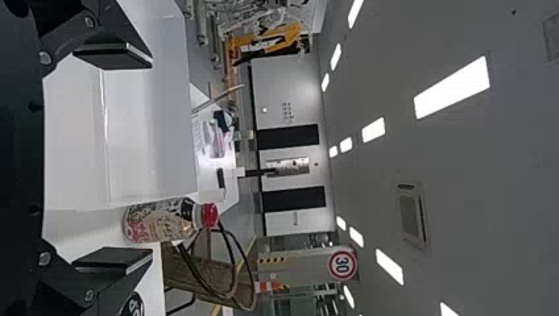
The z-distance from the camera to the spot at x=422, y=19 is 3.07 m.
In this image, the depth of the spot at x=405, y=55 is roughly 3.51 m.
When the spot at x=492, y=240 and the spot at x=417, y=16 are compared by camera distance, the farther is the spot at x=417, y=16.
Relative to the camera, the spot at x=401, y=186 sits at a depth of 3.96 m.
